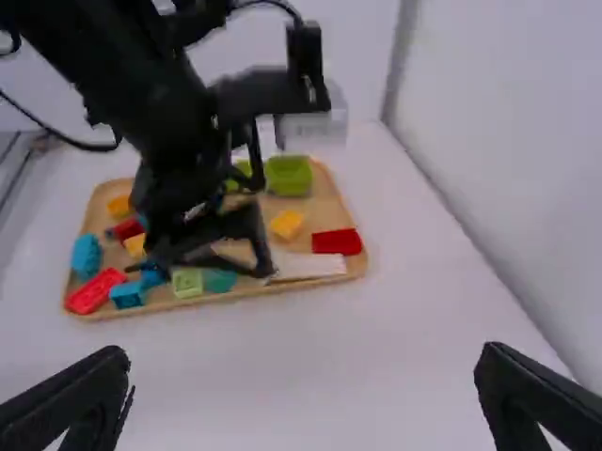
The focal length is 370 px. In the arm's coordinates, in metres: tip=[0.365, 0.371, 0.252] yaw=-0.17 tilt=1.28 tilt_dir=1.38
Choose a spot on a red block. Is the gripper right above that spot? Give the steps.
Red block: pixel (337, 242)
Spot straight below the gripper: below the image
Gap right in the image ≈ 0.057 m
Gap up in the image ≈ 0.308 m
Image right, in the arm's axes = (cos(yaw), sin(yaw)) = (cos(-0.17), sin(-0.17)) = (0.986, -0.169)
Image up, in the arm's axes = (-sin(yaw), cos(yaw)) = (0.169, 0.986)
Move = gap right * image right + gap up * image up = 0.057 * (0.986, -0.169) + 0.308 * (0.169, 0.986) = (0.108, 0.294) m
New position = tip + move = (0.365, 0.371) + (0.108, 0.294) = (0.473, 0.665) m
Distance to move = sqrt(0.108^2 + 0.294^2) = 0.313 m
Lined up (within 0.02 m)? 0.313 >= 0.02, so no
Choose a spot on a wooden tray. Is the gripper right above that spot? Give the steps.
Wooden tray: pixel (209, 299)
Spot straight below the gripper: below the image
Gap right in the image ≈ -0.101 m
Gap up in the image ≈ 0.221 m
Image right, in the arm's axes = (cos(yaw), sin(yaw)) = (cos(-0.17), sin(-0.17)) = (0.986, -0.169)
Image up, in the arm's axes = (-sin(yaw), cos(yaw)) = (0.169, 0.986)
Move = gap right * image right + gap up * image up = -0.101 * (0.986, -0.169) + 0.221 * (0.169, 0.986) = (-0.062, 0.235) m
New position = tip + move = (0.365, 0.371) + (-0.062, 0.235) = (0.303, 0.606) m
Distance to move = sqrt((-0.062)^2 + 0.235^2) = 0.243 m
Lined up (within 0.02 m)? 0.243 >= 0.02, so no
